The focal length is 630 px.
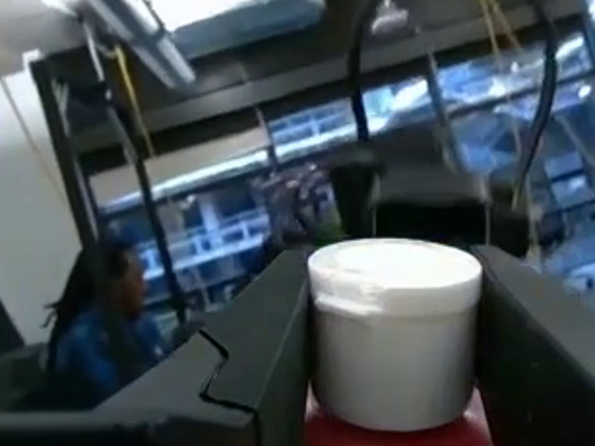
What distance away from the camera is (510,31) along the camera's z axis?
4932mm

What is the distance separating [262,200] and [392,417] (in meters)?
5.043

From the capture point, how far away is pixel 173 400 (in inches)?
2.44

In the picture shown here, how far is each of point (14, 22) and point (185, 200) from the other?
178.3 cm

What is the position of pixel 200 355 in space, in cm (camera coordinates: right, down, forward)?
(-1.0, 1.4, 7.1)

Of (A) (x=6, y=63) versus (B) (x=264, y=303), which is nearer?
(B) (x=264, y=303)

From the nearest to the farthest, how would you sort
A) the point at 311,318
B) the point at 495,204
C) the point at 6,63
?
the point at 311,318 < the point at 495,204 < the point at 6,63

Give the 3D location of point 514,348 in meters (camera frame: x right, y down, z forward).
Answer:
(0.030, 0.017, 0.086)

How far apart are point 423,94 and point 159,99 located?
2159 millimetres

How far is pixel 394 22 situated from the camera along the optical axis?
16.452 feet

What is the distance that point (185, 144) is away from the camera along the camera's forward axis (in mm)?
5229

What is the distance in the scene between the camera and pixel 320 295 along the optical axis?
95mm

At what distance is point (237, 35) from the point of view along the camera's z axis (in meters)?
5.020

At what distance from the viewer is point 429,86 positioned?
500.8 cm

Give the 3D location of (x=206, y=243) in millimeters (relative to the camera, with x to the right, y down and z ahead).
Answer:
(-719, 154, 5157)

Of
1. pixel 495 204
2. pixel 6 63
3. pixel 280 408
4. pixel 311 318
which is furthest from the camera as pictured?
pixel 6 63

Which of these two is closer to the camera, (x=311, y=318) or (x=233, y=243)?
(x=311, y=318)

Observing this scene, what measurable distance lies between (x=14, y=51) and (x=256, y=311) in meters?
5.341

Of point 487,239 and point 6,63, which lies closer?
point 487,239

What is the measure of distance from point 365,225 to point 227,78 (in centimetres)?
505.5

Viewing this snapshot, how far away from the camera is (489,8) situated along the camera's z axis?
4.944 meters

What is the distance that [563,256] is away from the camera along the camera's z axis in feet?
16.322

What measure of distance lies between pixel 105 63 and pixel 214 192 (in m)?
1.323
